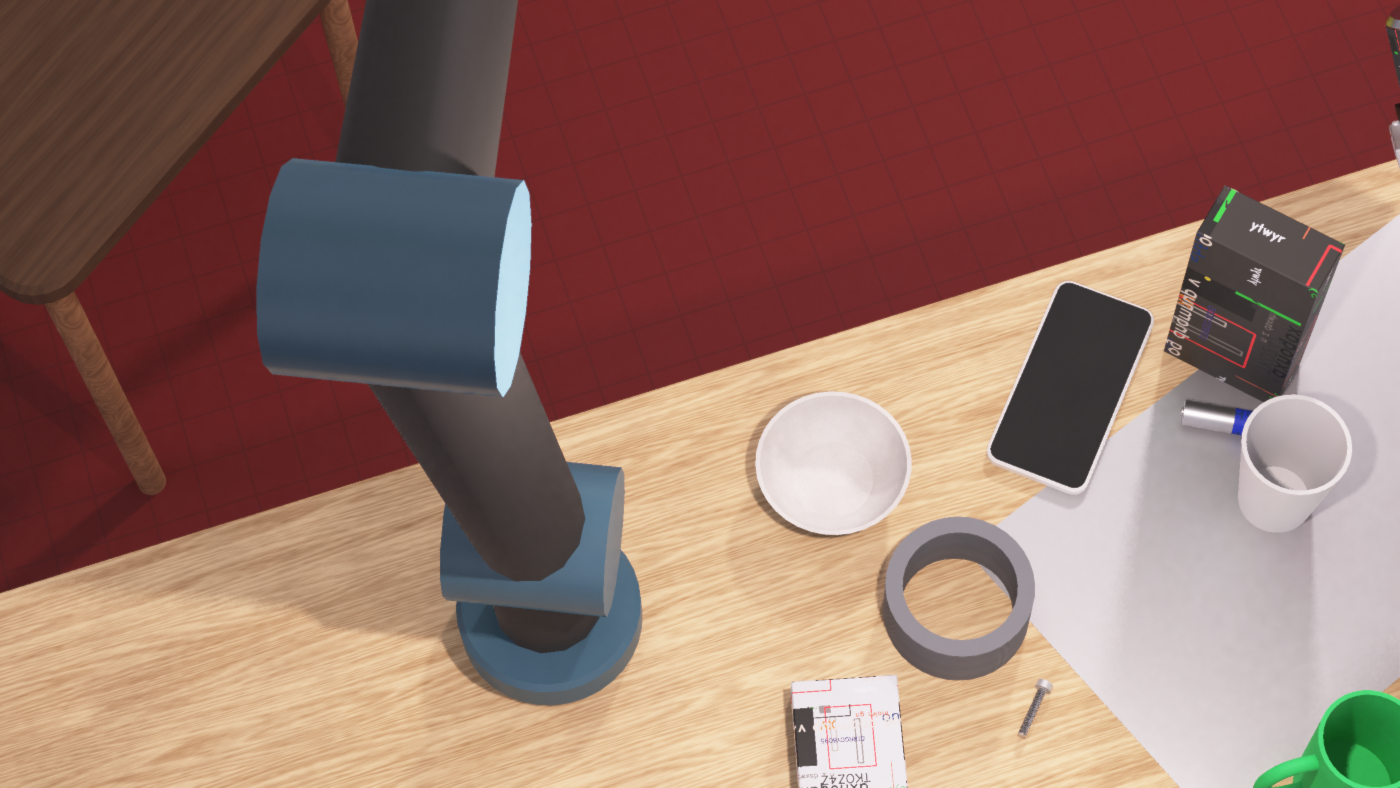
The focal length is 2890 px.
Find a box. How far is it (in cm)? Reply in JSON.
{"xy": [1251, 295], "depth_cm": 189.9}
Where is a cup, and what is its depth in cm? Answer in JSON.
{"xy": [1290, 460], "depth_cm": 197.8}
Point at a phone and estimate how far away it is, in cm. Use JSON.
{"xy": [1070, 387], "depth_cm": 201.4}
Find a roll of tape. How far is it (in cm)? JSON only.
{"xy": [969, 547], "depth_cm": 194.9}
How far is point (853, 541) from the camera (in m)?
1.98
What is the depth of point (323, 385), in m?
2.93
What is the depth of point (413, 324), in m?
1.22
